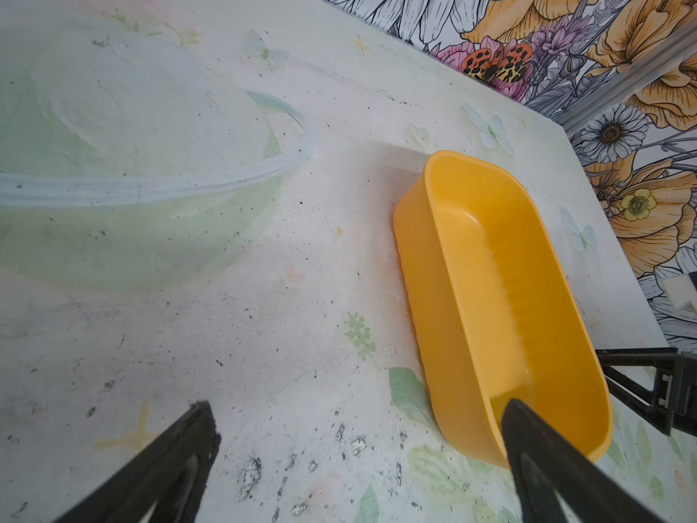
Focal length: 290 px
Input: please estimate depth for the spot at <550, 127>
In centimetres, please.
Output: 61.3 cm
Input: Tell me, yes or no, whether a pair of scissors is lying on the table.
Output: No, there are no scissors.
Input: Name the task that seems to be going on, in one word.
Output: Grasping
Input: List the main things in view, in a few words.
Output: Yellow container, translucent round container, black gripper fingers, black clamp-like object, white table, floral wall
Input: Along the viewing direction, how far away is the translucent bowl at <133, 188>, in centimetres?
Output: 19.1 cm
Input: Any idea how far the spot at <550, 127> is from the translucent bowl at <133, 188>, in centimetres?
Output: 75.5 cm
